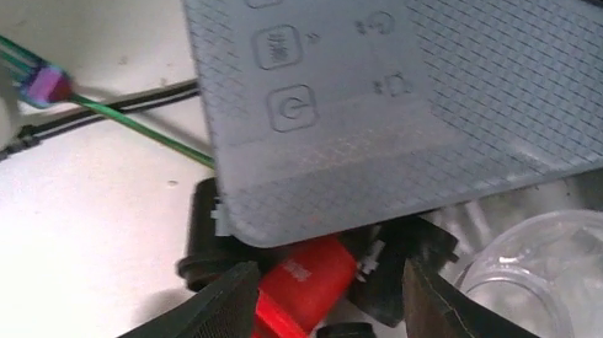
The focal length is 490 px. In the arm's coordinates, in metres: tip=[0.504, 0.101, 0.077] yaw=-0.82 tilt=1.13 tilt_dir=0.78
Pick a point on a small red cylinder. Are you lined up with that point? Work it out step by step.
Small red cylinder: pixel (300, 289)
Spot straight below the gripper: (322, 289)
Error right in the picture ≈ -0.008 m
Error up in the picture ≈ 0.000 m
Picture right, in the arm's axes = (cos(yaw), sin(yaw)) = (cos(-0.82), sin(-0.82)) = (0.682, -0.731)
Picture up, in the arm's axes = (-sin(yaw), cos(yaw)) = (0.731, 0.682)
Move = error right × picture right + error up × picture up = -0.008 × (0.682, -0.731) + 0.000 × (0.731, 0.682) = (-0.005, 0.006) m
New position = tip + move = (0.504, 0.101) + (-0.005, 0.006) = (0.499, 0.107) m
Distance to move = √((-0.005)² + 0.006²) = 0.008 m
Lined up (within 0.02 m)? 0.008 < 0.02, so yes
